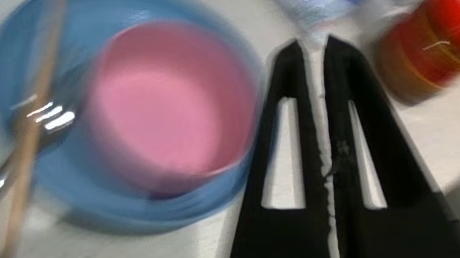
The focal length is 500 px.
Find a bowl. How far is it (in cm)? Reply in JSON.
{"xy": [171, 90], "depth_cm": 34.7}
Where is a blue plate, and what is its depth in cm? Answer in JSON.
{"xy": [99, 1], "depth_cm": 36.1}
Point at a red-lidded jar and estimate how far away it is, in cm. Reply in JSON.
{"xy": [432, 44], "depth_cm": 47.4}
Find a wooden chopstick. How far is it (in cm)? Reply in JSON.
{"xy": [27, 134], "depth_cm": 29.6}
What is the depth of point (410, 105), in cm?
53.1
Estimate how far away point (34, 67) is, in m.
0.320
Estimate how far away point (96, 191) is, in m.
0.298
